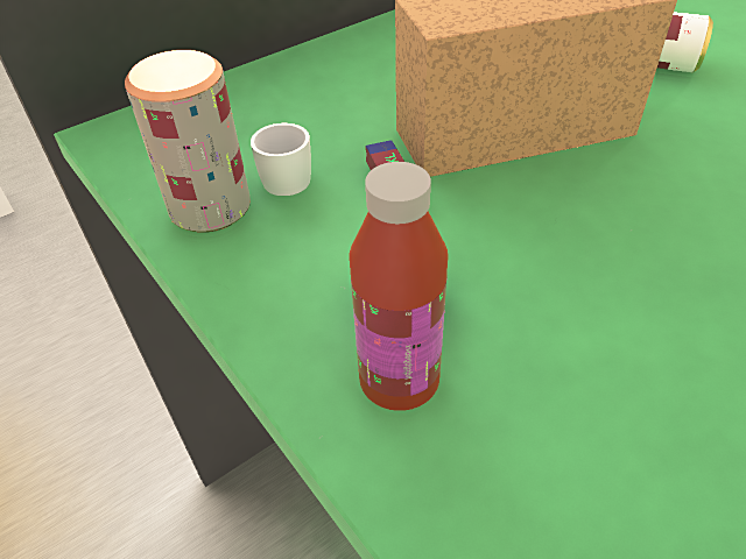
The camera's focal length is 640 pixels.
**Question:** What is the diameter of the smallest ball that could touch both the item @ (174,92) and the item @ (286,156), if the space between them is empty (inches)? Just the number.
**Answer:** 0.5

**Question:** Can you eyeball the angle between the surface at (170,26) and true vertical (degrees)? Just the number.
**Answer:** 0

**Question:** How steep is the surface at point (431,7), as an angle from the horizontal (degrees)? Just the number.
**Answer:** 0

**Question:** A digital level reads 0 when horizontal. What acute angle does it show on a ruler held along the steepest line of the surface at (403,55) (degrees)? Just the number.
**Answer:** 90

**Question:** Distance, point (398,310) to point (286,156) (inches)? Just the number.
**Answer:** 9.0

